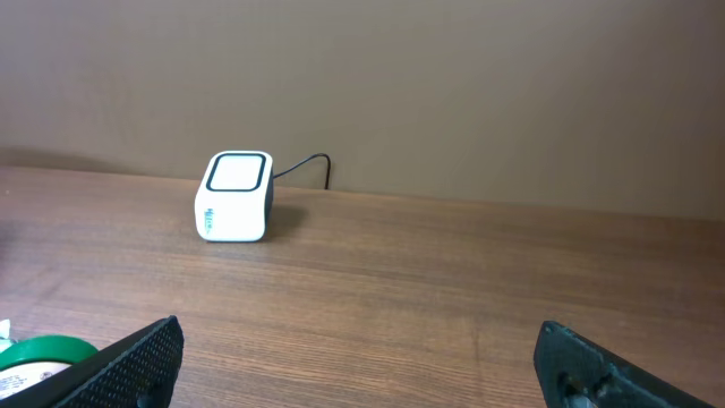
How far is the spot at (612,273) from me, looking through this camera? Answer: 45 cm
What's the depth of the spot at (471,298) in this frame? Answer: 40 cm
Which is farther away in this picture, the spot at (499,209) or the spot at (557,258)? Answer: The spot at (499,209)
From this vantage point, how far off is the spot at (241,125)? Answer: 62 cm
